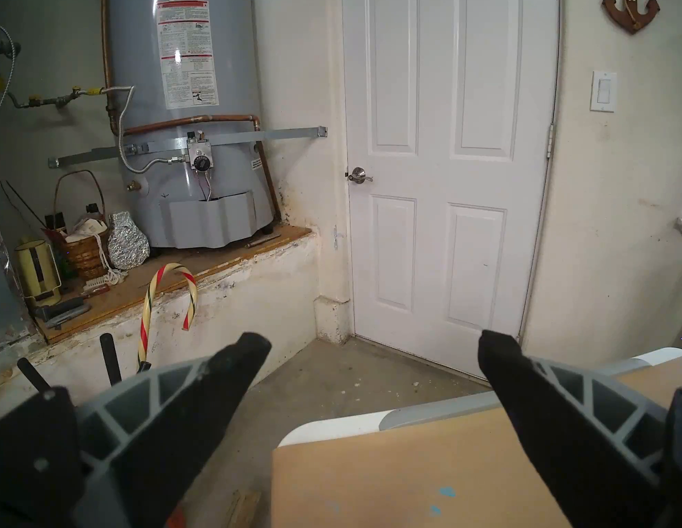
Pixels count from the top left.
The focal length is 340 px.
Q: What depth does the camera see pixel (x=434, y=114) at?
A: Approximately 1.15 m.
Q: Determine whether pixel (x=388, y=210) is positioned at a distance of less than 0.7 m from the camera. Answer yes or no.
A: No
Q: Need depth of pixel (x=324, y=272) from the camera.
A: That's 1.71 m.
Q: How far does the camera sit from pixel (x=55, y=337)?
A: 0.85 m.
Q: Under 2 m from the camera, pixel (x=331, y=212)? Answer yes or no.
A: Yes
